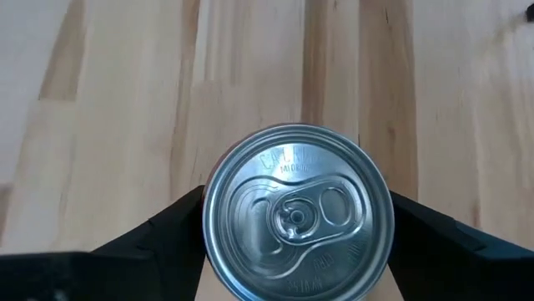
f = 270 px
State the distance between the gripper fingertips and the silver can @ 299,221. roughly 26 mm
